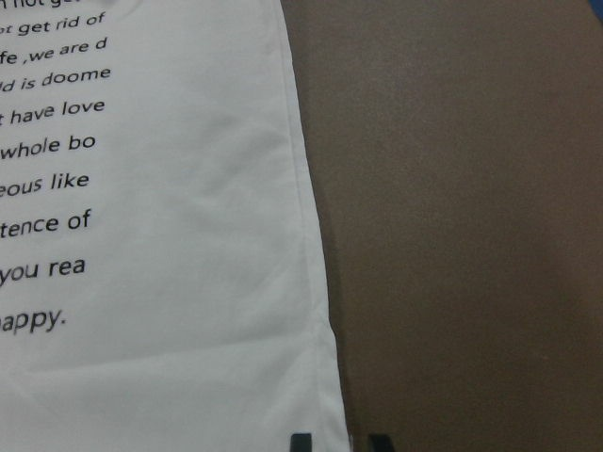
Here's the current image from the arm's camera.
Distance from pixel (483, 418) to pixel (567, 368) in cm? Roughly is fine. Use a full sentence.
A straight line from pixel (567, 368) to pixel (483, 418) would be 4 centimeters long.
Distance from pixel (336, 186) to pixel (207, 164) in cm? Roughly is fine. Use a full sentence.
A straight line from pixel (207, 164) to pixel (336, 186) would be 6 centimeters long.
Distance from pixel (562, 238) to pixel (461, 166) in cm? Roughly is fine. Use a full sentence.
A straight line from pixel (461, 166) to pixel (562, 238) would be 5 centimeters long.
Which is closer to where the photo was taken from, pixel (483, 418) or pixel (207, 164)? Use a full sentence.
From the camera's viewpoint, the closer of pixel (483, 418) and pixel (207, 164) is pixel (483, 418).
